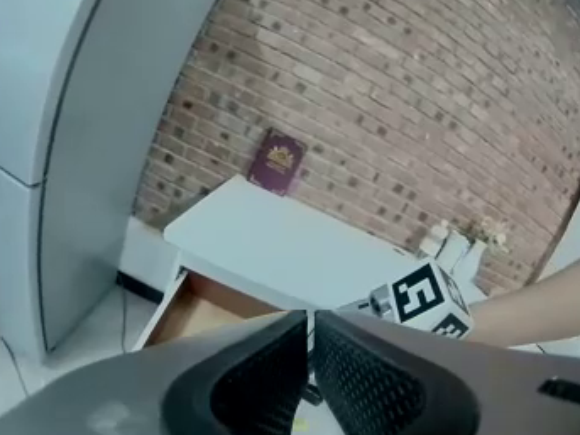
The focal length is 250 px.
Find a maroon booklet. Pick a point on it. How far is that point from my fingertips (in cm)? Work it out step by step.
Where the fingertips would meet: at (321, 304), depth ≈ 11.0 cm
Maroon booklet: at (274, 165), depth ≈ 93.3 cm
Forward = object depth - fingertip depth = 93.3 - 11.0 = 82.3 cm
Right of the fingertips ≈ -11.5 cm
Down from the fingertips ≈ -13.3 cm
Distance = sqrt(forward^2 + right^2 + down^2) = sqrt(82.3^2 + (-11.5)^2 + (-13.3)^2) = 84.2 cm
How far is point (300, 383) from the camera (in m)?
0.09
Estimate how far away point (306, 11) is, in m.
0.85
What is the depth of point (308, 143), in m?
0.97
